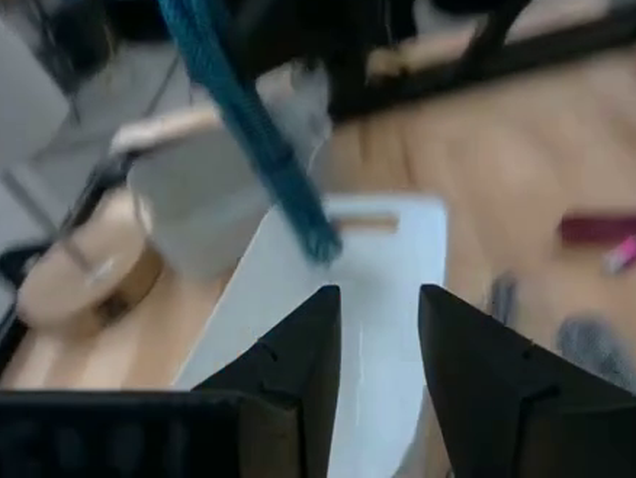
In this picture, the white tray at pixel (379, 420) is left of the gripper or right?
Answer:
Right.
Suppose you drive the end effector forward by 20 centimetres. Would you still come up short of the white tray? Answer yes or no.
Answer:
No.
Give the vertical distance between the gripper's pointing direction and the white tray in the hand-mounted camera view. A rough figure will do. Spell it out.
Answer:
Down: sixteen centimetres.
